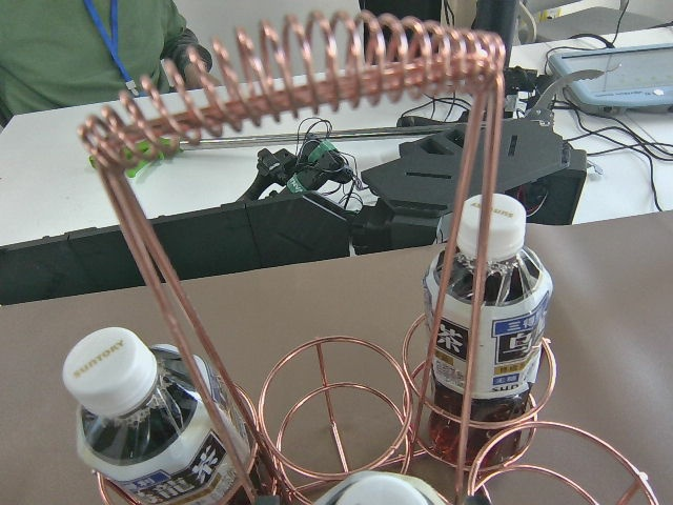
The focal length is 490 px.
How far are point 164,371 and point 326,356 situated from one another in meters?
0.236

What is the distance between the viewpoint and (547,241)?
0.508 m

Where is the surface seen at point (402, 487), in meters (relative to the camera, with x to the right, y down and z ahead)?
(0.019, 0.068, 0.143)

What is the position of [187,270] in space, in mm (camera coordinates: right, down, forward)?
(-171, 18, 562)

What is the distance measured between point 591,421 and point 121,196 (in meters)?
0.384

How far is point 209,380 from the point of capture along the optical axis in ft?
0.735

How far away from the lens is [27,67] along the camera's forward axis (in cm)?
102.3

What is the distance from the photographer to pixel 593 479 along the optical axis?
34.4 centimetres

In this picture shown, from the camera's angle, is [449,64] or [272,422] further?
[272,422]

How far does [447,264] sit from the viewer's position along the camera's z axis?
0.180 meters

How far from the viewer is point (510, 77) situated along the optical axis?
2.599 ft

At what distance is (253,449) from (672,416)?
1.048 ft

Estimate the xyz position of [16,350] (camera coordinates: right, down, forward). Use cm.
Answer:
(-30.7, 9.1, 46.6)

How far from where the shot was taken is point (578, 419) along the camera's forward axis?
375 millimetres

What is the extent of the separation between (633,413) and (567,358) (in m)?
0.062

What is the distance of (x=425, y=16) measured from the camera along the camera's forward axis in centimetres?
121.6

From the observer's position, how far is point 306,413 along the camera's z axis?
39.7cm

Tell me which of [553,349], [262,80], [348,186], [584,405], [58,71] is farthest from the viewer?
[58,71]

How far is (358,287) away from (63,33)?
928mm

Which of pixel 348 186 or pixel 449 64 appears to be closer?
pixel 449 64

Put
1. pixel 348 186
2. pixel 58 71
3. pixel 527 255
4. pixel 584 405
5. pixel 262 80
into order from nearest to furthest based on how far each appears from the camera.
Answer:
pixel 262 80 → pixel 527 255 → pixel 584 405 → pixel 348 186 → pixel 58 71

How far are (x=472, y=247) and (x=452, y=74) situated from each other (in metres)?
0.130

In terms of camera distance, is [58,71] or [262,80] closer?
[262,80]
